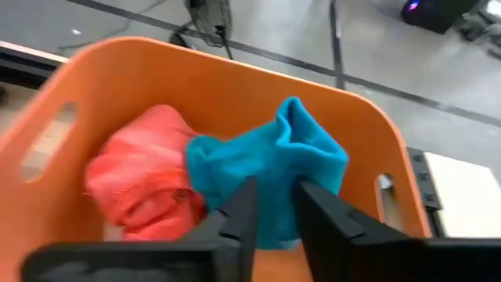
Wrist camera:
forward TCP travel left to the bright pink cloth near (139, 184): 3 cm
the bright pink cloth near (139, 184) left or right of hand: left
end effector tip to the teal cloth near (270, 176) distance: 1 cm
